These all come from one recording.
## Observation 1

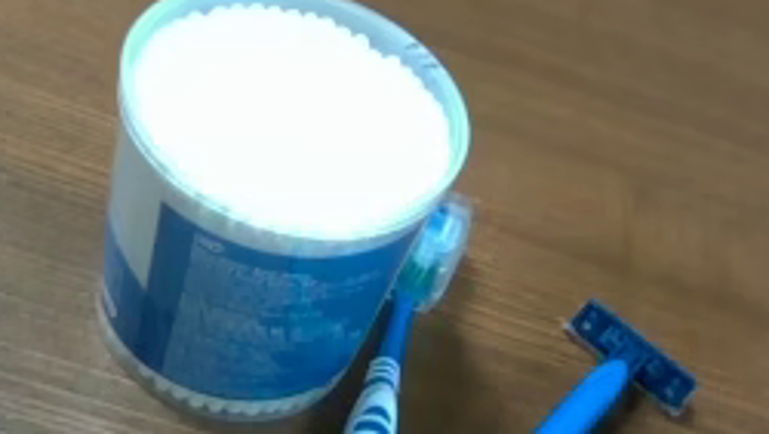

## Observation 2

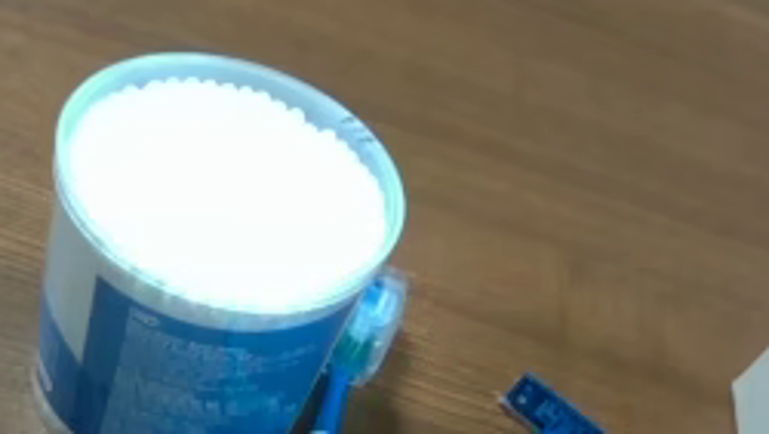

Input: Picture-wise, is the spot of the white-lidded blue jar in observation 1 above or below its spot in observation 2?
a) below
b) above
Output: b
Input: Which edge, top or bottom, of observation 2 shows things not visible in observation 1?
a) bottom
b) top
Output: b
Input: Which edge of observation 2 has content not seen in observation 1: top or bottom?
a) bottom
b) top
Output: b
